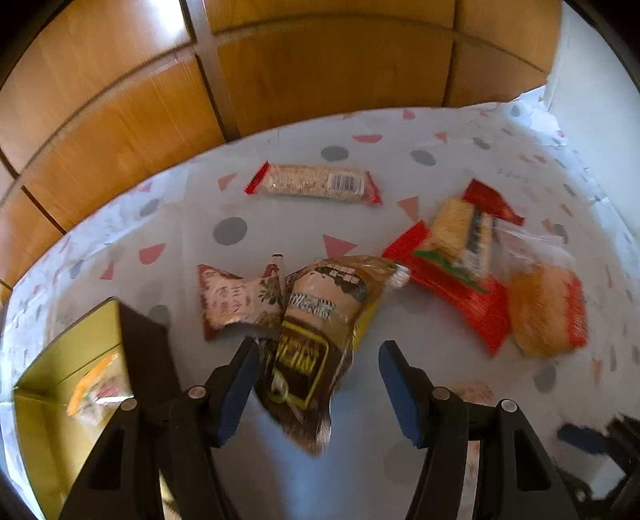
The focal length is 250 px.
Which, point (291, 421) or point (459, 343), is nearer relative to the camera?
point (291, 421)

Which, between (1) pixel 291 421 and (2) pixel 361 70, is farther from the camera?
(2) pixel 361 70

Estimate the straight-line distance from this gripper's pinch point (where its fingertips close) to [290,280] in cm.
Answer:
5.0

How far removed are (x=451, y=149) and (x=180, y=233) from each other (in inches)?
13.17

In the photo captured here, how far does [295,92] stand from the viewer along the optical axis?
0.27 m

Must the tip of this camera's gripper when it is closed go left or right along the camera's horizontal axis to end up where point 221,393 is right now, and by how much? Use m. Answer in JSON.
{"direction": "left", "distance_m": 0.033}

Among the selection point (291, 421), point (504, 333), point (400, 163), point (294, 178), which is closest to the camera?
point (291, 421)

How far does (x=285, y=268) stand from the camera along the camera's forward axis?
0.18m

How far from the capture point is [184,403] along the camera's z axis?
0.07 m

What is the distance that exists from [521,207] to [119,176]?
1.829 ft

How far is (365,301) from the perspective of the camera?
0.444 feet

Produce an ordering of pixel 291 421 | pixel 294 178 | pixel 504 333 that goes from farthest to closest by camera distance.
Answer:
pixel 294 178
pixel 504 333
pixel 291 421

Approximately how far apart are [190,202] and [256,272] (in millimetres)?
126

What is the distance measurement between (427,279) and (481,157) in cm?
24.1

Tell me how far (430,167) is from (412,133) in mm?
80

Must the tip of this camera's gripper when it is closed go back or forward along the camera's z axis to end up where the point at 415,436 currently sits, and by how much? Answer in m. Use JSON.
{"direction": "back", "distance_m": 0.068}

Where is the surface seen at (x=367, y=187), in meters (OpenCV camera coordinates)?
(0.043, -0.078, 0.200)

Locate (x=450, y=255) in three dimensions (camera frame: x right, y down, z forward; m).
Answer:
(0.085, -0.015, 0.142)

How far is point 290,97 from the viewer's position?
27.7 cm

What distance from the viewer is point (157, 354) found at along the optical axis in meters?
0.13

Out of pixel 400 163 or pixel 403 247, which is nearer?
pixel 403 247

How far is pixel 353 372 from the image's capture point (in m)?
0.14

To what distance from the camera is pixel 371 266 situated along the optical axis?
0.14 m

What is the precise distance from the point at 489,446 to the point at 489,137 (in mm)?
428

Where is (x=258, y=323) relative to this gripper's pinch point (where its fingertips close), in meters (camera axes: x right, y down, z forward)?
(-0.035, -0.008, 0.009)

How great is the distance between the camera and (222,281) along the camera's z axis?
0.15 meters

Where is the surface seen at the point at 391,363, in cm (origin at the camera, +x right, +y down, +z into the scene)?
(3.1, 3.6, 9.6)
